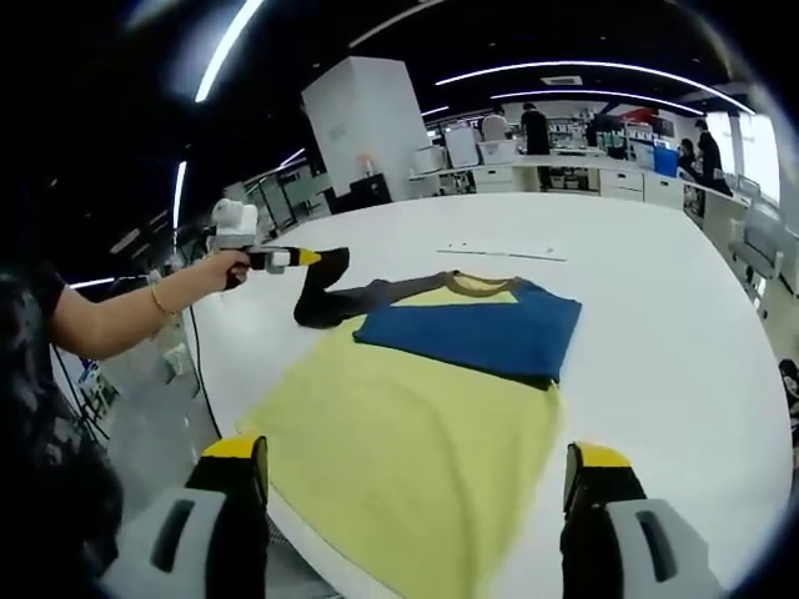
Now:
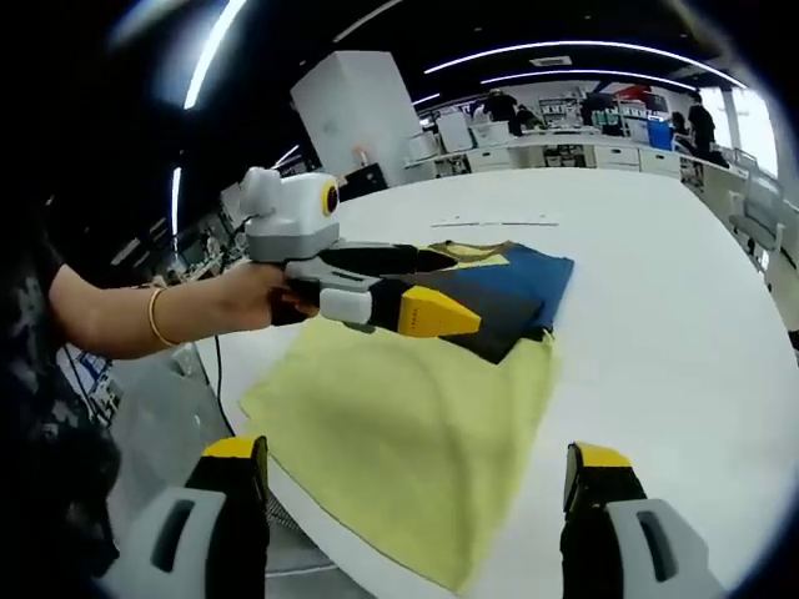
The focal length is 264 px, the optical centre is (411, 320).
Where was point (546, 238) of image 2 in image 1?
[553, 274]
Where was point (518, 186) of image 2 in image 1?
[525, 213]
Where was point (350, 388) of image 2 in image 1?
[354, 425]
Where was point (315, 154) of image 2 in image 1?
[320, 159]
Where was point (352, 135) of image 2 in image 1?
[359, 143]
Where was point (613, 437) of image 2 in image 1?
hidden
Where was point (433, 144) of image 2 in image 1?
[440, 158]
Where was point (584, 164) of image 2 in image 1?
[588, 186]
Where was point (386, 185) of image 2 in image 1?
[389, 197]
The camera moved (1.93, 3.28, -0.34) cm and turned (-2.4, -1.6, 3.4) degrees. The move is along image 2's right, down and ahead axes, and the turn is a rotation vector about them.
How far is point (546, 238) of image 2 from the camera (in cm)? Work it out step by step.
In image 1: (553, 274)
Lens distortion: too large to triangulate
Estimated depth ≈ 39.0 cm
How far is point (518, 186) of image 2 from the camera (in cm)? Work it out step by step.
In image 1: (525, 213)
Lens distortion: too large to triangulate
Estimated depth ≈ 65.7 cm
